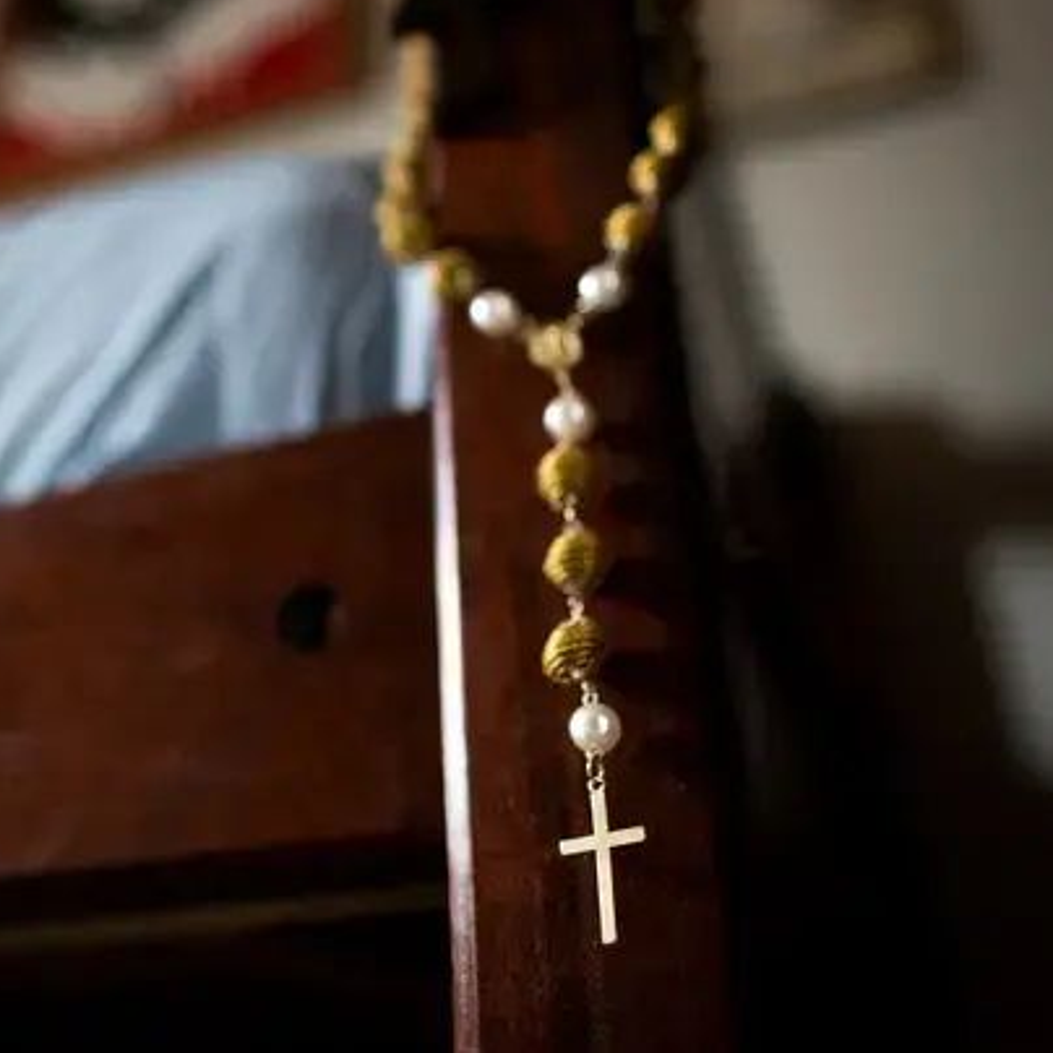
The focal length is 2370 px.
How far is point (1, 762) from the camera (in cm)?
65.1
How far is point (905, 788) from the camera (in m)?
0.865
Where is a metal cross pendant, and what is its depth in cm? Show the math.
Position in the image: (603, 858)
Edge pixels: (600, 783), (608, 942)
Size in pixels = sqrt((608 - 600)^2 + (942 - 783)^2) = 159 px
True size: about 3.9 cm
Depth = focal length * true size / size in pixels = 2370 * 3.9 / 159 = 58.1 cm
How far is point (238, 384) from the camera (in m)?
0.743
